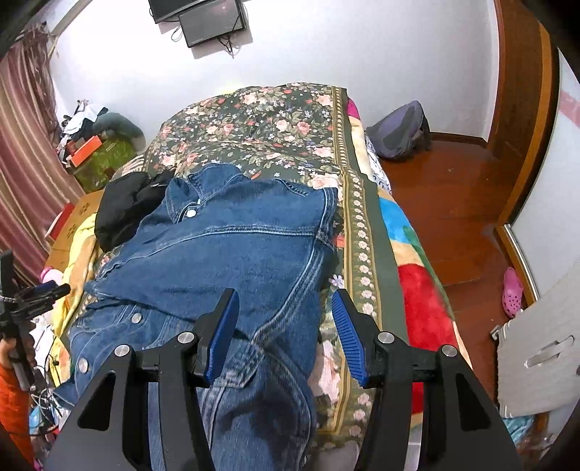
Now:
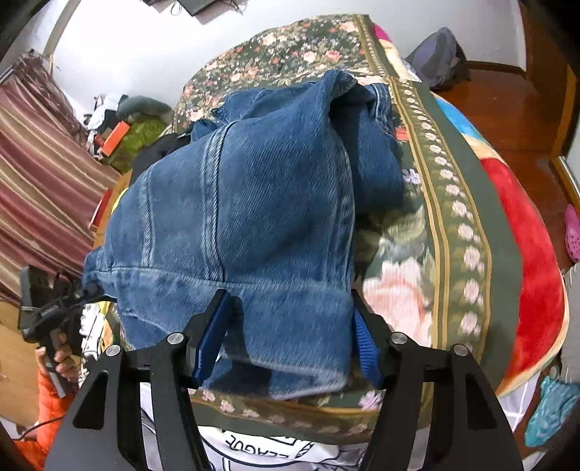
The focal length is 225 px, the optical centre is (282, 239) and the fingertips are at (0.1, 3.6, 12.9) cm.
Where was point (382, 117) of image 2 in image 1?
[325, 227]
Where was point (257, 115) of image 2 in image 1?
[228, 197]
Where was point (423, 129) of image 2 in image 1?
[359, 237]
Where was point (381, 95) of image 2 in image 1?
[329, 204]
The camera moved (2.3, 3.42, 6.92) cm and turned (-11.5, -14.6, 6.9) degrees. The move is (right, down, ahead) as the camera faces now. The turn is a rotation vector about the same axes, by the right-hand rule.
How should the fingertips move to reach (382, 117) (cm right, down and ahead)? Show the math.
In image 1: (325, 227)
Lens distortion: too large to triangulate
Estimated depth ≈ 14.9 cm
Right of the camera ≈ 8.2 cm
Down from the camera ≈ -9.9 cm
From the fingertips = (right, down, depth) - fingertips = (8.2, -9.9, 14.9) - (0.1, 3.6, 12.9) = (8.1, -13.5, 2.0) cm
Between the fingers? no
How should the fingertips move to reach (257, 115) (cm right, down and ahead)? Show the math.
In image 1: (228, 197)
Lens distortion: too large to triangulate
Estimated depth ≈ 25.2 cm
Right of the camera ≈ -3.2 cm
Down from the camera ≈ -15.9 cm
From the fingertips = (right, down, depth) - fingertips = (-3.2, -15.9, 25.2) - (0.1, 3.6, 12.9) = (-3.3, -19.5, 12.3) cm
Between the fingers? no
